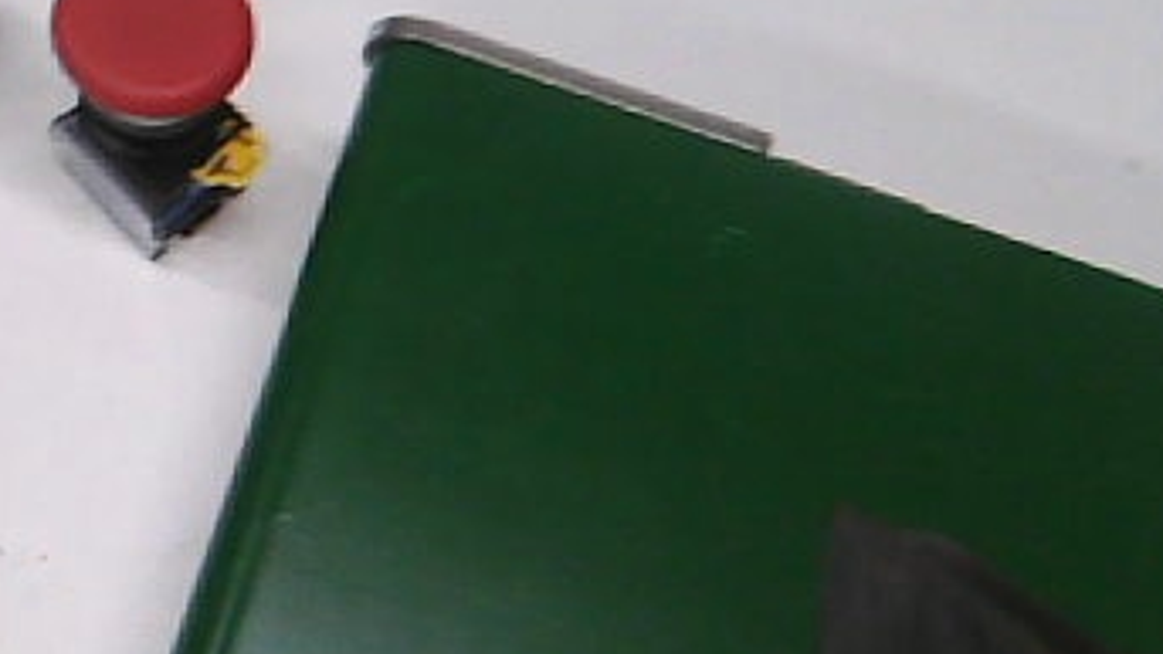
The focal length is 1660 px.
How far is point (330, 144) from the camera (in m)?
0.392
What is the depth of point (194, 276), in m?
0.376
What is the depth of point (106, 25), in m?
0.313
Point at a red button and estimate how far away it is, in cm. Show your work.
Pixel: (154, 32)
Endpoints: (52, 28), (252, 28)
Size in pixels = 252 - 52 = 200 px
Physical size ≈ 3.7 cm
Depth = focal length · physical size / size in pixels = 1660 · 3.7 / 200 = 30.7 cm
